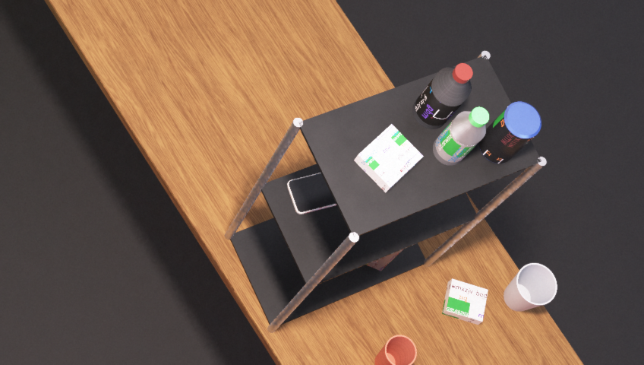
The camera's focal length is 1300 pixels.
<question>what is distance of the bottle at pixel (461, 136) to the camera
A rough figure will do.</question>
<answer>2.1m</answer>
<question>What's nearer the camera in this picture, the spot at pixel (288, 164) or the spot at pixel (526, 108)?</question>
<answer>the spot at pixel (526, 108)</answer>
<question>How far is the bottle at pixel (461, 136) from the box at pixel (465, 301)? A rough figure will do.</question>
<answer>0.7m</answer>
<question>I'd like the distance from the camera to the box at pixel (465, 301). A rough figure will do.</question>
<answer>2.8m</answer>
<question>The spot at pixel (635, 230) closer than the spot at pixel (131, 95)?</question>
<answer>no</answer>
